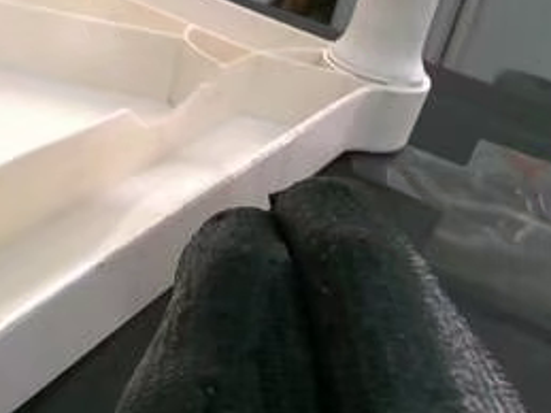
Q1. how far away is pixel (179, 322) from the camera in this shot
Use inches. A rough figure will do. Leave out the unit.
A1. 3

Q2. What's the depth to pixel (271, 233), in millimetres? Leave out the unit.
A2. 87

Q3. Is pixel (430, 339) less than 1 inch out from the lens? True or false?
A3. False

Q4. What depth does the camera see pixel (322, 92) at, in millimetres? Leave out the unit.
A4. 454

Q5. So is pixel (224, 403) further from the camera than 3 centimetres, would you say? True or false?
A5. True

